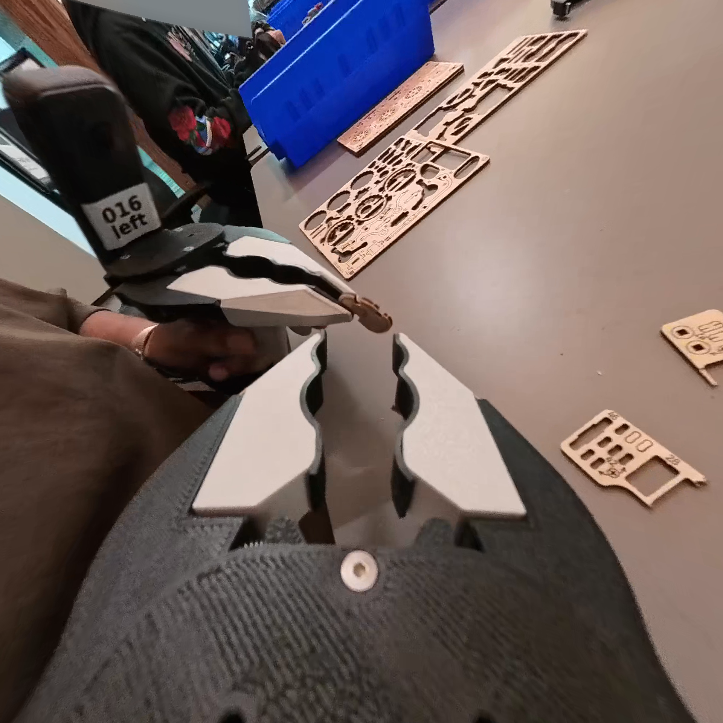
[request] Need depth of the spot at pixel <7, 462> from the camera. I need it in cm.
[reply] about 14.5 centimetres
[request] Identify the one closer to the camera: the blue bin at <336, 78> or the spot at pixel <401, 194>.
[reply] the spot at pixel <401, 194>
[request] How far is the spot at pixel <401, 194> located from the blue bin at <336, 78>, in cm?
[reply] about 27.4 centimetres
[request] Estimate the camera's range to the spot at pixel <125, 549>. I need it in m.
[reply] about 0.056 metres
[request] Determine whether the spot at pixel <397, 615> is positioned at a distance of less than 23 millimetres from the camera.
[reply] nope
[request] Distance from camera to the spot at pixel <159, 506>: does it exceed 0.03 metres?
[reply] yep
